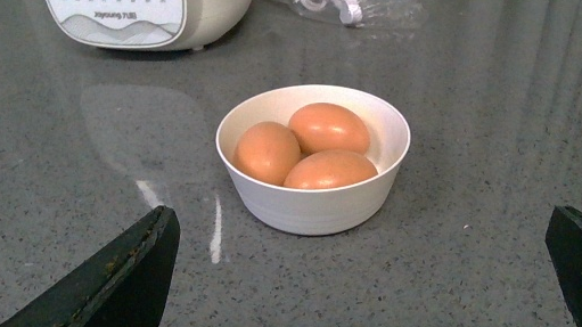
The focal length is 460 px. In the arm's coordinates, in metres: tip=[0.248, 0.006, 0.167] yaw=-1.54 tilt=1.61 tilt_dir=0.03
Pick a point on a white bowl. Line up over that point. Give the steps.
White bowl: pixel (314, 205)
Going straight down, the gripper lands: below the image
Gap right in the image ~ -0.012 m
Gap up in the image ~ 0.109 m
Image right, in the arm's axes = (cos(yaw), sin(yaw)) = (cos(-1.54), sin(-1.54)) = (0.031, -1.000)
Image up, in the arm's axes = (-sin(yaw), cos(yaw)) = (1.000, 0.031)
Move = gap right * image right + gap up * image up = -0.012 * (0.031, -1.000) + 0.109 * (1.000, 0.031) = (0.109, 0.015) m
Goal = tip + move = (0.248, 0.006) + (0.109, 0.015) = (0.357, 0.021) m
Distance to move = sqrt(0.109**2 + 0.015**2) = 0.110 m
Lined up to begin with (within 0.02 m)? 0.110 >= 0.02, so no
